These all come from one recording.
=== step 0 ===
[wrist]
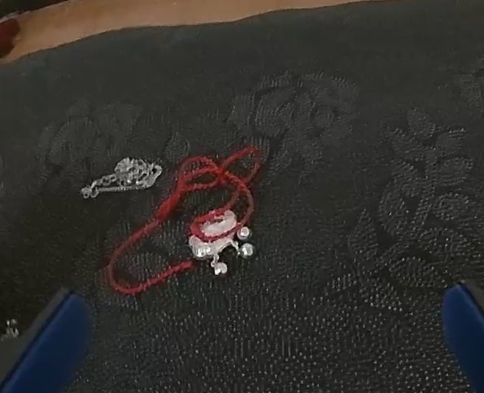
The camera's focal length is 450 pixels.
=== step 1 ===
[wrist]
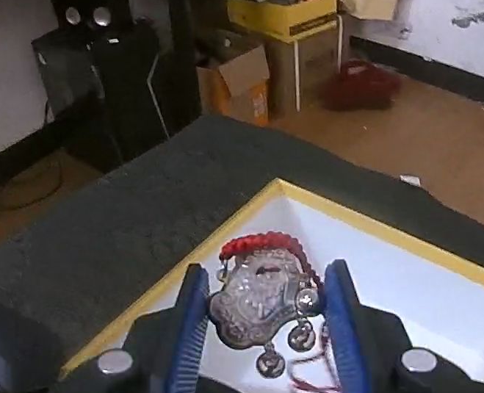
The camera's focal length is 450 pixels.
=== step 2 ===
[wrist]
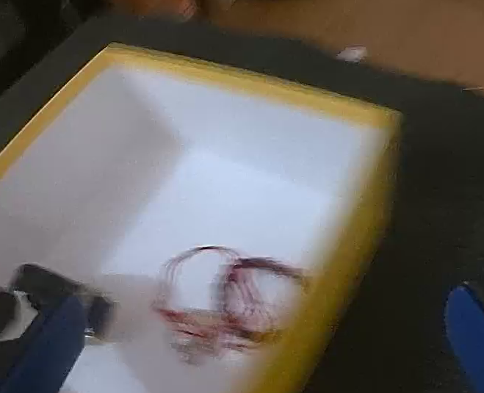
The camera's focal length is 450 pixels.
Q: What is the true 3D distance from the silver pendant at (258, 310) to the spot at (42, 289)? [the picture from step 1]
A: 42.2 cm
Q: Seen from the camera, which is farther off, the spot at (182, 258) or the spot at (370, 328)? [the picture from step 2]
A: The spot at (182, 258)
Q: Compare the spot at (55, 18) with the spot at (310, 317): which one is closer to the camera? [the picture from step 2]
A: The spot at (310, 317)
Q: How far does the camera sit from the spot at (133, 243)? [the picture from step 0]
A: 26.8 cm
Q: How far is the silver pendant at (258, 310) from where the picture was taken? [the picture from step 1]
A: 11.8 cm
